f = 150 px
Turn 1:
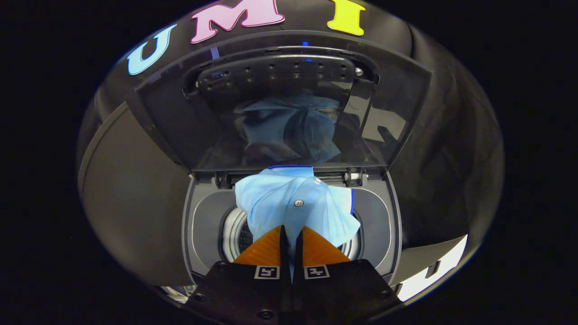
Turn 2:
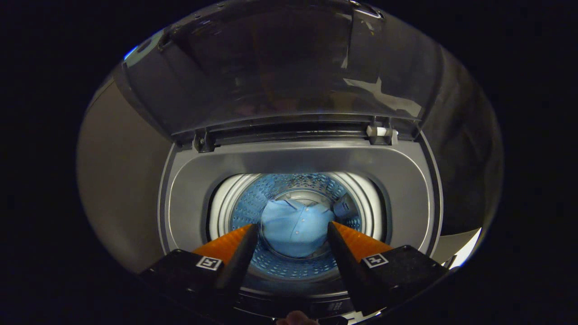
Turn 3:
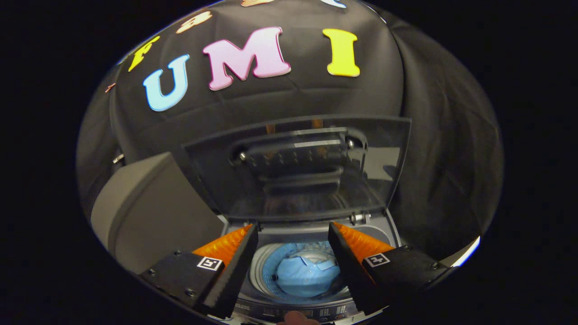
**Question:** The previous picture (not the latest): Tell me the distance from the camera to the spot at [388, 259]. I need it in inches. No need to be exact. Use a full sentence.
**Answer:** The spot at [388, 259] appears at a camera distance of 2 inches.

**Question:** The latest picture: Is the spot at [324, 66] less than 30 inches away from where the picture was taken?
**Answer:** yes

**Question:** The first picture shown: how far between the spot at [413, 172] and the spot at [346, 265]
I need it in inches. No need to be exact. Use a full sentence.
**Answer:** As the crow flies, the spot at [413, 172] to the spot at [346, 265] is 27 inches.

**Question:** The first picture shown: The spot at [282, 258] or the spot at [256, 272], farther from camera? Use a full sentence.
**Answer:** As for the spot at [282, 258] and the spot at [256, 272], the farther away is the spot at [282, 258].

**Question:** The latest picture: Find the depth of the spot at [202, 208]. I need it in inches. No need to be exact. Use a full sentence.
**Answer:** The z-distance from the camera to the spot at [202, 208] is 12 inches.

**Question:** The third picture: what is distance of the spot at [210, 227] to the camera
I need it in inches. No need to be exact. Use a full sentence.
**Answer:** From the look of it, the spot at [210, 227] is 12 inches from the camera.

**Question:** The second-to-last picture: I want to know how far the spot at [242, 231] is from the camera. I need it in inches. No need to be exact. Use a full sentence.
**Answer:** The spot at [242, 231] is at a depth of 5 inches.

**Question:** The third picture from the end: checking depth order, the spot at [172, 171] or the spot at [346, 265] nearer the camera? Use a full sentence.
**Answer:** Comparing how far the spot at [172, 171] and the spot at [346, 265] are from the camera, the nearer is the spot at [346, 265].

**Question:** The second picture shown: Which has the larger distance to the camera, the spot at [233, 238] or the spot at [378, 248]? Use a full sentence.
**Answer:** Given the spot at [233, 238] and the spot at [378, 248], the farther one from the lens is the spot at [233, 238].

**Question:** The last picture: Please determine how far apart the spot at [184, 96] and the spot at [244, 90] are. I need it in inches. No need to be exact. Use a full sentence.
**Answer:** A string stretched from the spot at [184, 96] to the spot at [244, 90] would measure 13 inches.

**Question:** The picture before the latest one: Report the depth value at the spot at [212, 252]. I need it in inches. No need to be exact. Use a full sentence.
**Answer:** Looking through the camera, the spot at [212, 252] is about 3 inches away.

